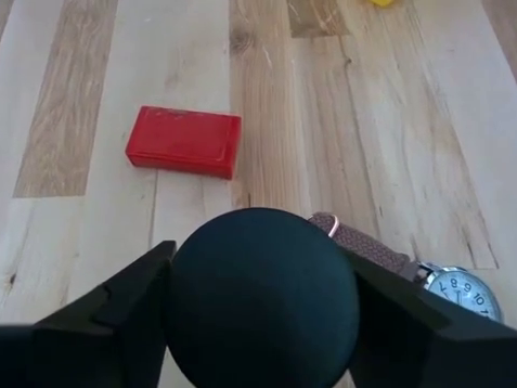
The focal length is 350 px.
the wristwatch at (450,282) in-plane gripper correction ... 9.3 cm right; 3.4 cm down
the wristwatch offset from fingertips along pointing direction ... 3.6 cm
